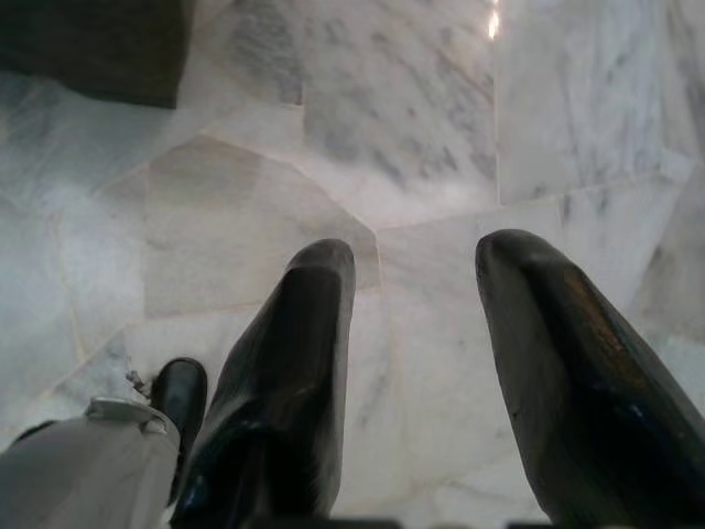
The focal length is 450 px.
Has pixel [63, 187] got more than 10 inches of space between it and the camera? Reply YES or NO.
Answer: YES
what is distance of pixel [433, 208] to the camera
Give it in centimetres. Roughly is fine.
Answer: Its depth is about 72 centimetres.
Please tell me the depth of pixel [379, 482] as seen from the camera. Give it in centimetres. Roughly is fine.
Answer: That's 67 centimetres.
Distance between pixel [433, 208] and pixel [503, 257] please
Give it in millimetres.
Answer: 644 millimetres
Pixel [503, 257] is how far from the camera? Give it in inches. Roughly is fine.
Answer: About 3 inches from the camera.
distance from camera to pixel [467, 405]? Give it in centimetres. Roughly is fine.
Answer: 70 centimetres or so.
